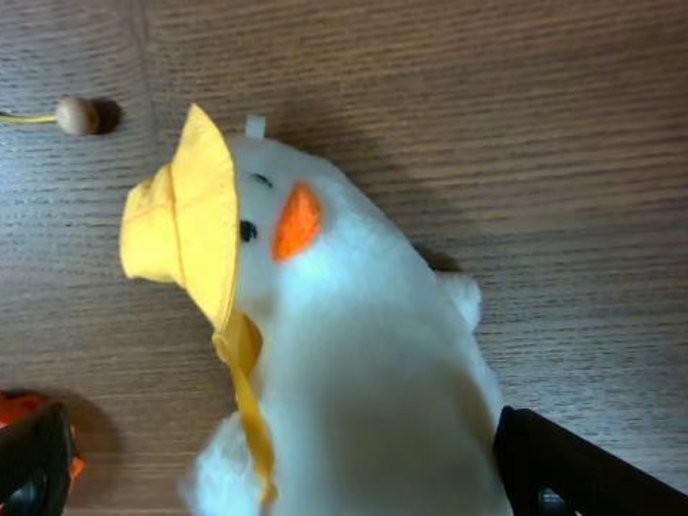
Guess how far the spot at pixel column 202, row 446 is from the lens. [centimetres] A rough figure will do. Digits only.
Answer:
17
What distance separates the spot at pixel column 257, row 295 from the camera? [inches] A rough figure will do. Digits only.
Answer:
4
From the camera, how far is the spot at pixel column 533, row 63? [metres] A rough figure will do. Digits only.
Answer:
0.15
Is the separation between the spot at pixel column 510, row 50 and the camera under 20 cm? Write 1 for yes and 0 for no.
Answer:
1
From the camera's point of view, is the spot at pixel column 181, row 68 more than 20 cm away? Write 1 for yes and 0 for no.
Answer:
0
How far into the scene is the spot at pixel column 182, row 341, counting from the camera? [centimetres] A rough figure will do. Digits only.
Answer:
16
